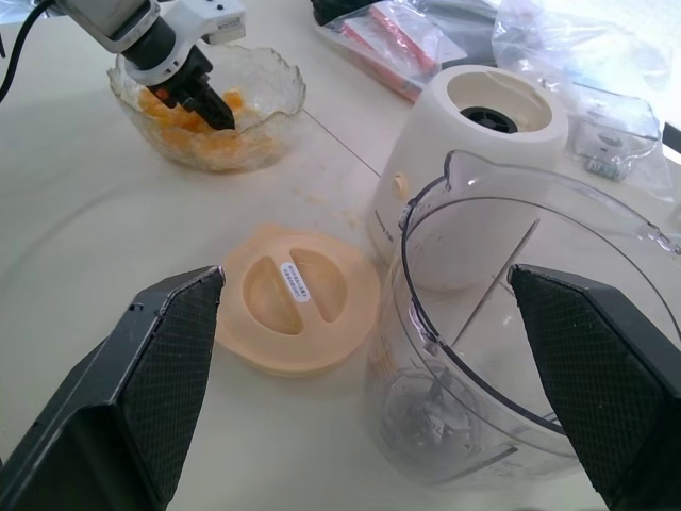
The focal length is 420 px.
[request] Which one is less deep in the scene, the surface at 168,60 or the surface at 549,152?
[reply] the surface at 549,152
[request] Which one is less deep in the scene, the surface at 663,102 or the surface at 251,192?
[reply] the surface at 251,192
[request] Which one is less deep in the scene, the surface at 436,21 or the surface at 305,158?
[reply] the surface at 305,158
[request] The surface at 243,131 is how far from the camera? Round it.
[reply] 36 cm
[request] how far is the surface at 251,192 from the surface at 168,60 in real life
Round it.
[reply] 13 cm
